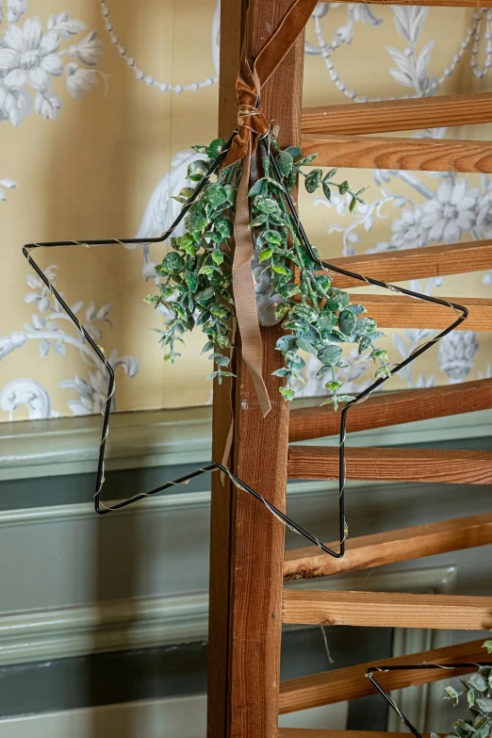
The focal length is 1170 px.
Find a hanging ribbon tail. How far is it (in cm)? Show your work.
Position in the image: (247, 290)
Endpoints: (249, 143), (264, 417)
Size in the image = √((264 - 249)² + (417 - 143)²) = 274 px
Real size ≈ 20.2 cm
Distance = focal length × real size / size in the image = 1170 × 20.2 / 274 = 86.3 cm
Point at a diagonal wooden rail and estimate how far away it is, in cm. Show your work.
Position in the image: (359, 681)
Endpoints: (280, 700), (483, 649)
Size in the image = √((483 - 280)² + (700 - 649)²) = 209 px
Real size ≈ 20.5 cm
Distance = focal length × real size / size in the image = 1170 × 20.5 / 209 = 114.8 cm
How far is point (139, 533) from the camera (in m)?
1.241
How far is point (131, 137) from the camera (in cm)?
114.4
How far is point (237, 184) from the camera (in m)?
0.876
